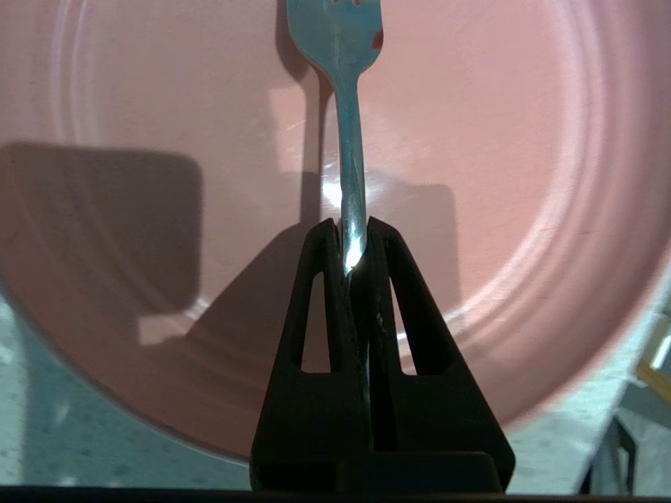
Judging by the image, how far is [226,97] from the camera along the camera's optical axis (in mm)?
126

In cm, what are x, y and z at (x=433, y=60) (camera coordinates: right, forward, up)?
(2.8, 13.7, 5.7)

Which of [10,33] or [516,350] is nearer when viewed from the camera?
[10,33]

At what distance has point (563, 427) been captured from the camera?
16.2 cm

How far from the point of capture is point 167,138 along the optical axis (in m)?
0.124

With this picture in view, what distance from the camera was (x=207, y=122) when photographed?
4.95 inches

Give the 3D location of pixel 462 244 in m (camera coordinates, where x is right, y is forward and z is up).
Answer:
(0.040, 0.149, 0.002)

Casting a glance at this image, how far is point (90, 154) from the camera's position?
119 mm

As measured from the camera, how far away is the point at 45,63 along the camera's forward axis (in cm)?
11.2

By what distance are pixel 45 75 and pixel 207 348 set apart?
85 mm

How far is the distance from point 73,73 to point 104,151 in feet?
0.069

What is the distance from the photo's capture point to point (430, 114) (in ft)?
0.459

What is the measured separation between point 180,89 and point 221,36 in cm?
1.8

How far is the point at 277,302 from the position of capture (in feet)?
0.447

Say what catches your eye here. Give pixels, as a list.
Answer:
- pink plate (105, 210)

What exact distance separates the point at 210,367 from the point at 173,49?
0.090 metres
